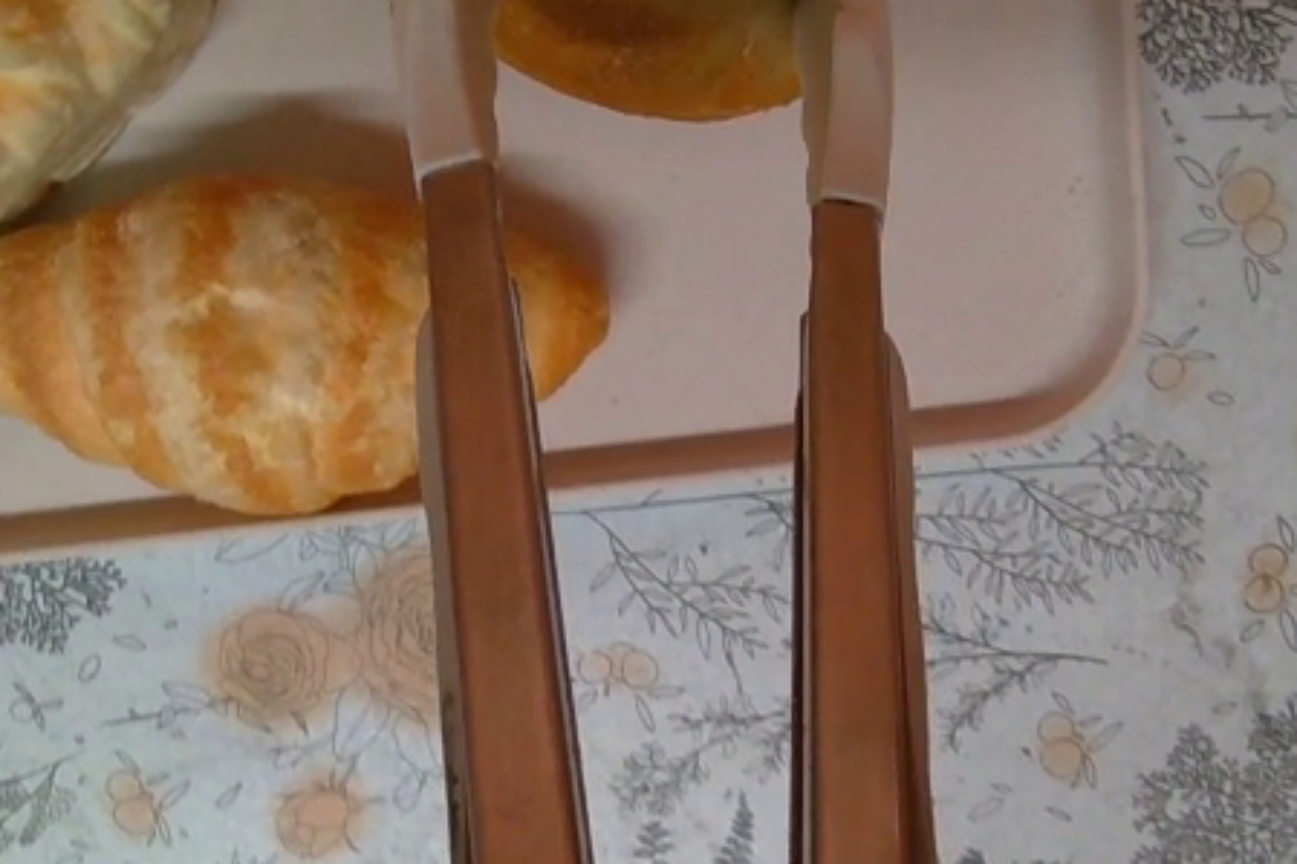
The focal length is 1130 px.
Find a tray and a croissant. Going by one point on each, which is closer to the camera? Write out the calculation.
Tray: at (1012, 252), depth ≈ 25.1 cm
Croissant: at (212, 333), depth ≈ 20.6 cm
Depths: 20.6 < 25.1
Answer: croissant
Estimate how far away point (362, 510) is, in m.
0.250
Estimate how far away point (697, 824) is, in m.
0.274
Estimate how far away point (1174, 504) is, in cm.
26.2
